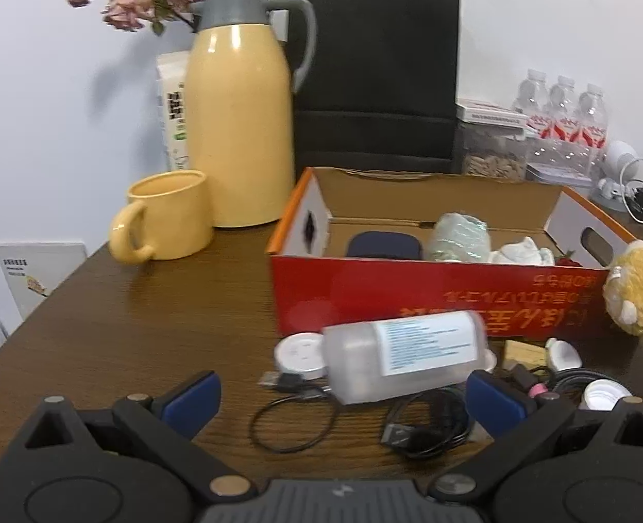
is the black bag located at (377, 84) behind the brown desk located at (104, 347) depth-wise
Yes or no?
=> yes
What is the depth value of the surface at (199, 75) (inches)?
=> around 15.5 in
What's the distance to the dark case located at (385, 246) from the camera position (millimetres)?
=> around 352 mm
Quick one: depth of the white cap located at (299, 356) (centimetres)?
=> around 25.2 cm
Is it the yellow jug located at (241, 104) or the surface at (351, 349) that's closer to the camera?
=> the surface at (351, 349)
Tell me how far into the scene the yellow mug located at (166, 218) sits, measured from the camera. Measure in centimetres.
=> around 38.0 cm
